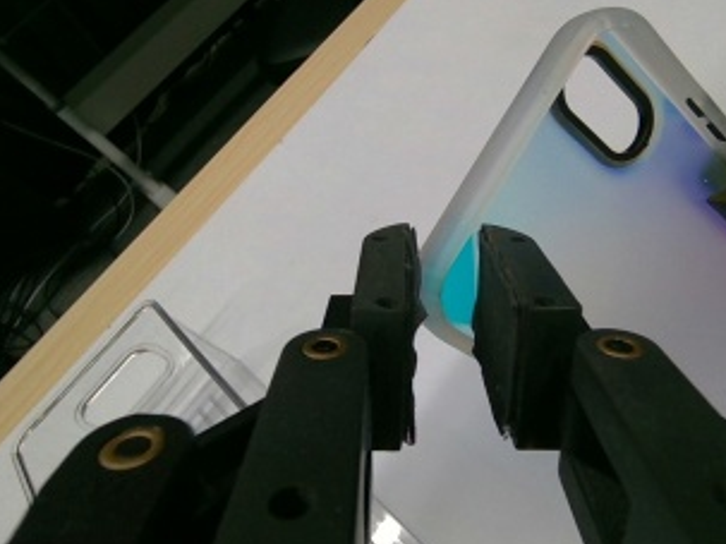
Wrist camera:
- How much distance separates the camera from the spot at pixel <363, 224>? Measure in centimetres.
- 35.0 centimetres
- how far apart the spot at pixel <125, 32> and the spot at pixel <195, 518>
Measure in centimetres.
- 186.7 centimetres
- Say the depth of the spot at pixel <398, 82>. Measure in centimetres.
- 41.3 centimetres
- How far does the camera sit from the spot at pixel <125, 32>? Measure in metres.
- 1.627 metres
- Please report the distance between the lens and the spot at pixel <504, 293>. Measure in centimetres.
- 8.6 centimetres
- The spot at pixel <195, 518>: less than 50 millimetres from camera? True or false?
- false
